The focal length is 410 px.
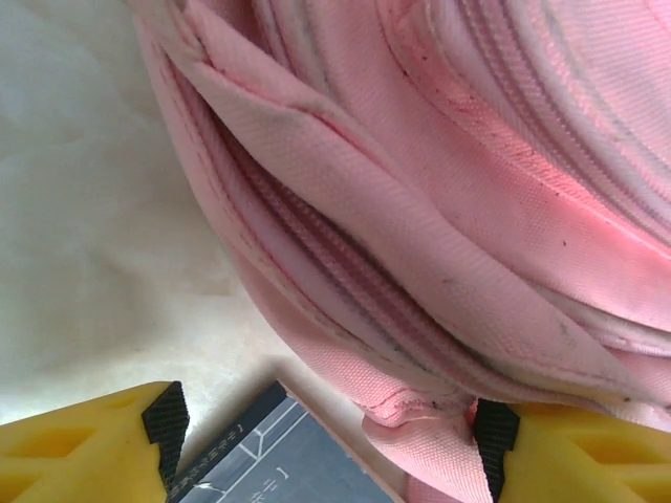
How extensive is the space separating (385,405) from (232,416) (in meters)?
0.052

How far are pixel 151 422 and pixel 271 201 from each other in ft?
0.159

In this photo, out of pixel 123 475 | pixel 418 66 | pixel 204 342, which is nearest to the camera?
pixel 123 475

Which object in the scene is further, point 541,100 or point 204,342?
point 204,342

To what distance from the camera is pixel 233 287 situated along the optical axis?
0.114 m

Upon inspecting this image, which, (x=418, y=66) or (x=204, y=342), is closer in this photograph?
(x=418, y=66)

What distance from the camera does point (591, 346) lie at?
74mm

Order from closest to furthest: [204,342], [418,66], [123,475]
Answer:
[123,475], [418,66], [204,342]

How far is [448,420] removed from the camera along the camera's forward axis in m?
0.094

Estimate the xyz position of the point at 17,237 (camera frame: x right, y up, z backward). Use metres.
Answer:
(-0.070, 0.004, -0.092)

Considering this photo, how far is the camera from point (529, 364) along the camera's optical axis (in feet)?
0.235

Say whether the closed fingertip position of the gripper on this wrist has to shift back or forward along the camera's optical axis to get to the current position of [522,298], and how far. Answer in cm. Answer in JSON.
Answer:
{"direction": "back", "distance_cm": 2.0}

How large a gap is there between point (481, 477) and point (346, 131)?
83 mm

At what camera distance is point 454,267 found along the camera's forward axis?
0.073m

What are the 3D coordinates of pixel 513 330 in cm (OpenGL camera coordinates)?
(3.2, -1.3, -7.2)

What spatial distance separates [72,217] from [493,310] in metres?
0.093

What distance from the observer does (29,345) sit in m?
0.096

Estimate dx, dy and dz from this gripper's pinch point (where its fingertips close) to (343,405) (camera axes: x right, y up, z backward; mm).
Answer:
(4, -16, -44)

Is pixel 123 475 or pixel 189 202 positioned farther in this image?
pixel 189 202

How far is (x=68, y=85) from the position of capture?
0.296ft

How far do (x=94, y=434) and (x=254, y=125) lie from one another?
0.060 m

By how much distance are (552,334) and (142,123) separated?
0.323 ft

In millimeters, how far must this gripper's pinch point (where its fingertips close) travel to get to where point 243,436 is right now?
46

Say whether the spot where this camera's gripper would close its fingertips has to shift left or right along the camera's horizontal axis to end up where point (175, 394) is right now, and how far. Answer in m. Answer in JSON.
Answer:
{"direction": "left", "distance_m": 0.034}

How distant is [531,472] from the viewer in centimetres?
7.1

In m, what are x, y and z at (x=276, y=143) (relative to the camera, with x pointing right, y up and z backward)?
(-0.009, 0.020, -0.075)

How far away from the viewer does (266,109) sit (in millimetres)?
74
